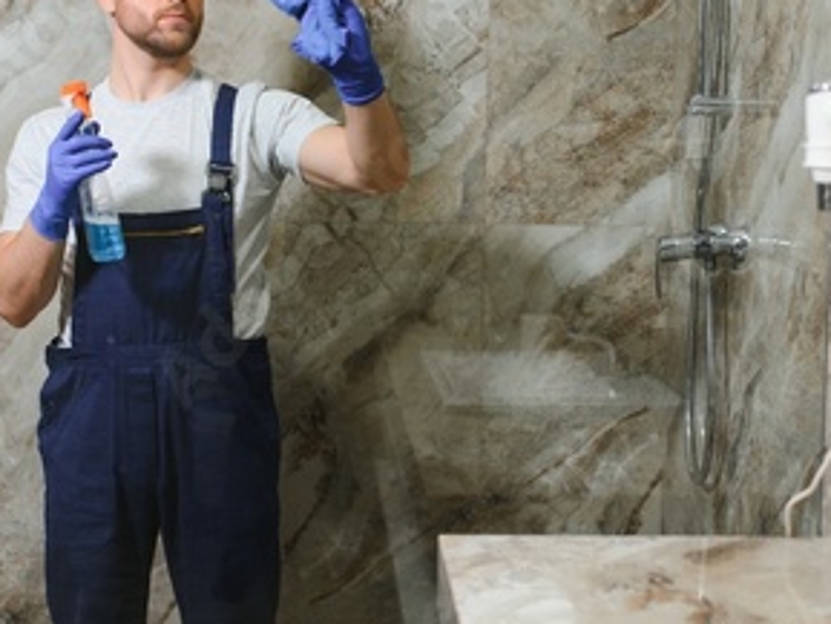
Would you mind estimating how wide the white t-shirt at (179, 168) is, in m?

Roughly 0.430 m.

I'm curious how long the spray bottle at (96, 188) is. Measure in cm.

It measures roughly 26.7 cm.

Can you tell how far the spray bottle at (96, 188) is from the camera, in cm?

About 236.0 cm.

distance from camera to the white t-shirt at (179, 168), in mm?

Approximately 2350 mm.

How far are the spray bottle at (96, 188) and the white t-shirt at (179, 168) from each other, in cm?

~12.7 cm

